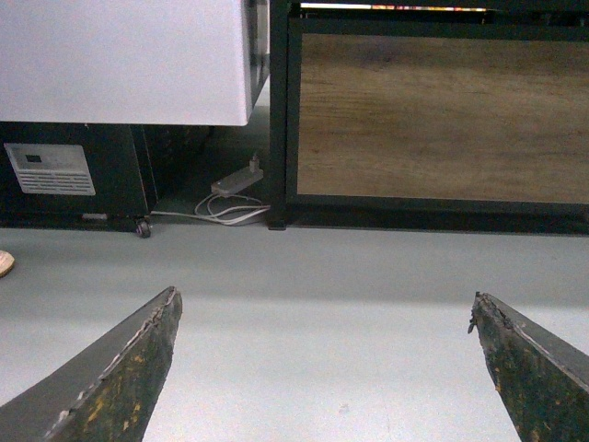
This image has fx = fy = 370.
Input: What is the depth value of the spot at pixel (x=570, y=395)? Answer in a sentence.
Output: The photo places the spot at pixel (x=570, y=395) at a depth of 6.9 centimetres.
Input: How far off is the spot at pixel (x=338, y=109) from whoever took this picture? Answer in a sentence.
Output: The photo places the spot at pixel (x=338, y=109) at a depth of 89.5 centimetres.
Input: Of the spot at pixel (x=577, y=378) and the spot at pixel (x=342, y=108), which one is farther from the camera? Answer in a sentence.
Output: Between the spot at pixel (x=342, y=108) and the spot at pixel (x=577, y=378), the greater distance from the camera belongs to the spot at pixel (x=342, y=108).
